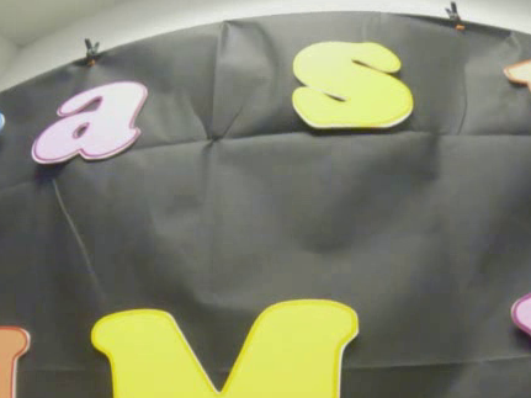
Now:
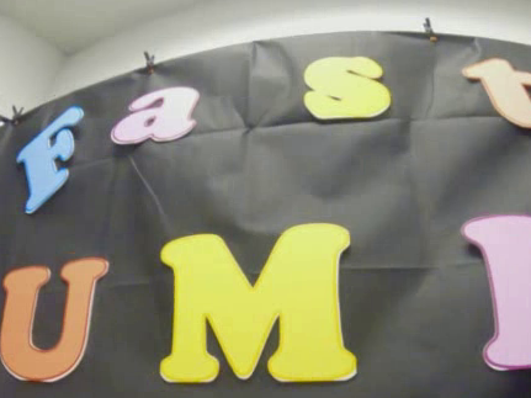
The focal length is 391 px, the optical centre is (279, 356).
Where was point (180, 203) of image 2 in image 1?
[113, 256]
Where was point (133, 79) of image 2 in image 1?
[70, 73]
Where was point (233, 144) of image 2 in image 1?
[190, 165]
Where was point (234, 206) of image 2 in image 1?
[189, 264]
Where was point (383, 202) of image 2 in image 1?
[403, 261]
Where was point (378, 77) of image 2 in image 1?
[395, 71]
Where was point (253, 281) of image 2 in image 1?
[219, 383]
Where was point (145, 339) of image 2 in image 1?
out of view
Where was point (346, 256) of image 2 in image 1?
[352, 351]
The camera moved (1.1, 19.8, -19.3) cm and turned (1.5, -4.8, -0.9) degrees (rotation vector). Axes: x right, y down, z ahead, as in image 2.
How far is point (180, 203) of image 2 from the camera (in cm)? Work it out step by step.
In image 1: (113, 256)
Lens distortion: too large to triangulate
Depth by eye ~ 73.9 cm
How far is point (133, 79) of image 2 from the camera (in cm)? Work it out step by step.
In image 1: (70, 73)
Lens distortion: too large to triangulate
Depth by eye ~ 81.2 cm
